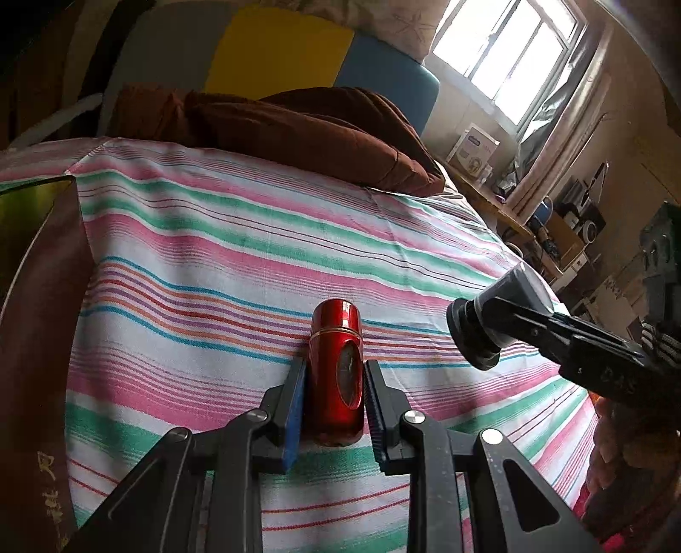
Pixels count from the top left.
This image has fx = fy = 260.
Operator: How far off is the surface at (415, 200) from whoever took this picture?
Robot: around 0.406 metres
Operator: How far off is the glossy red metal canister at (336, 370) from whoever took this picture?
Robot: around 0.106 metres
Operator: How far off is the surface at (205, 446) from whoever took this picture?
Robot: around 0.063 metres
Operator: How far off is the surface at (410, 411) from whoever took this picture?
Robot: around 0.077 metres
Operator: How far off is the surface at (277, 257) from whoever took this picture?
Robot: around 0.171 metres
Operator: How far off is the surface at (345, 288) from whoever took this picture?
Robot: around 0.182 metres
